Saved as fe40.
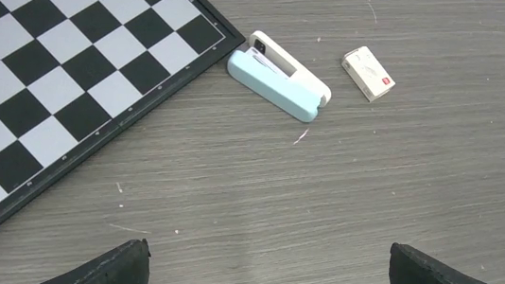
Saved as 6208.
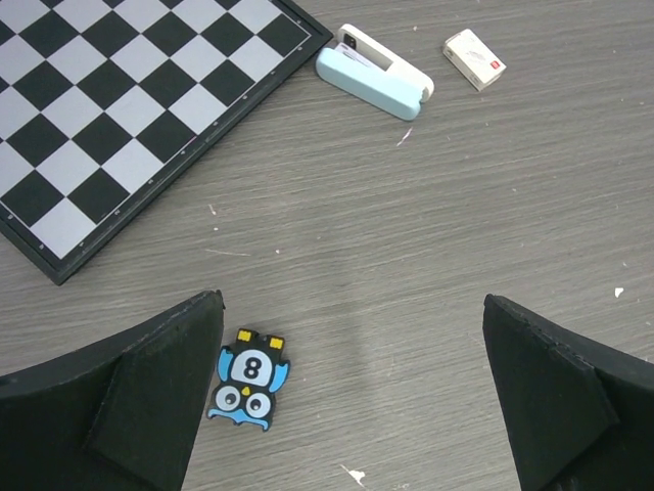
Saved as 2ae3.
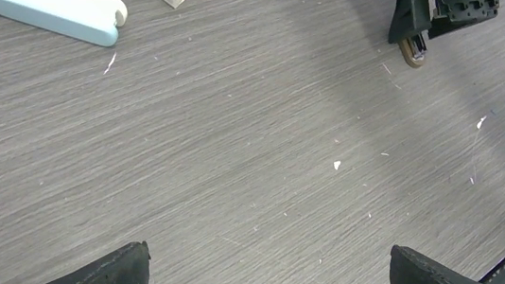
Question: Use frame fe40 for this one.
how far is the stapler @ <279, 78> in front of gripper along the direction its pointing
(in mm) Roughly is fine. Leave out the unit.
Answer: 273

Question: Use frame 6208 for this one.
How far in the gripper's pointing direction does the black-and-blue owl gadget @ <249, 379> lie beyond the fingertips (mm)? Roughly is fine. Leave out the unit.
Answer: 55

